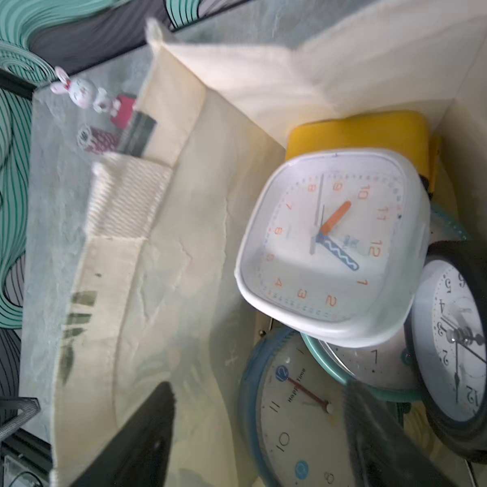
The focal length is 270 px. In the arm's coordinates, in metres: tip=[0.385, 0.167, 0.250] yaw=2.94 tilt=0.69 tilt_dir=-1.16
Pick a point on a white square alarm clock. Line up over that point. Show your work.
White square alarm clock: pixel (329, 248)
Spot straight below the gripper: (311, 341)
Gap right in the picture ≈ 0.016 m
Gap up in the picture ≈ 0.052 m
Picture right, in the arm's axes = (cos(yaw), sin(yaw)) = (cos(2.94), sin(2.94)) = (-0.980, 0.200)
Picture up, in the arm's axes = (-sin(yaw), cos(yaw)) = (-0.200, -0.980)
Move = gap right × picture right + gap up × picture up = 0.016 × (-0.980, 0.200) + 0.052 × (-0.200, -0.980) = (-0.026, -0.048) m
Target = tip + move = (0.385, 0.167) + (-0.026, -0.048) = (0.359, 0.119) m
Length of the move = √((-0.026)² + (-0.048)²) = 0.055 m
Already lined up (within 0.02 m)? 0.055 ≥ 0.02, so no
